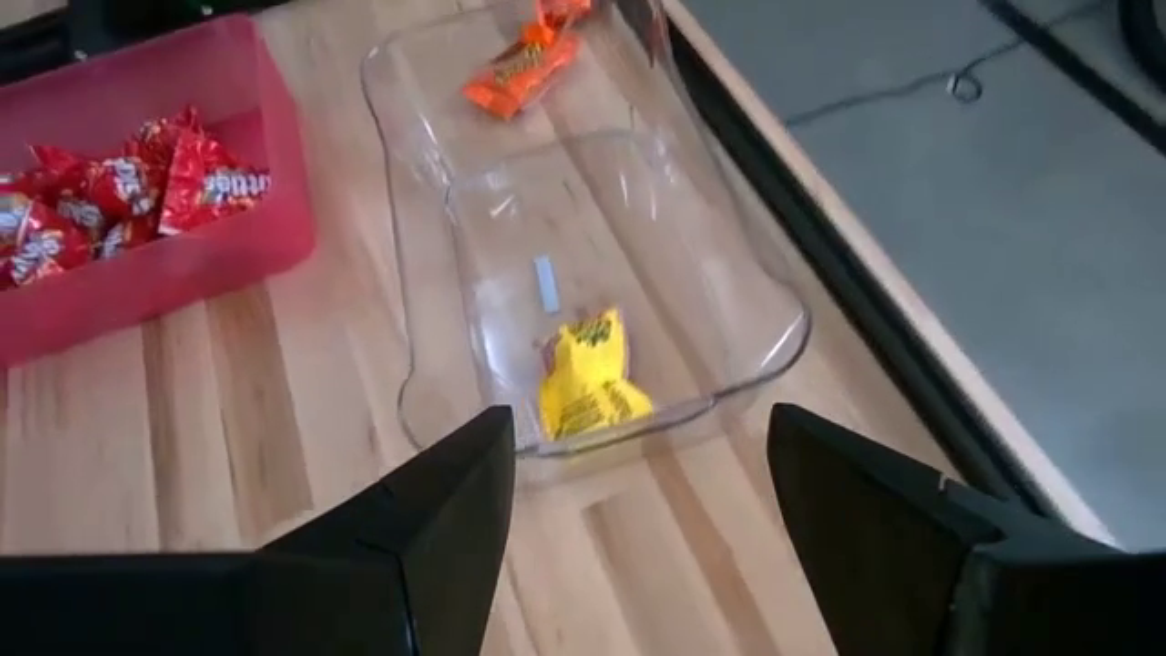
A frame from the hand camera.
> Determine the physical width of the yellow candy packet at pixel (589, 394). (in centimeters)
5.1 centimetres
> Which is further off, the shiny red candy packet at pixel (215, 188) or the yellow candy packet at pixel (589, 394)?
the shiny red candy packet
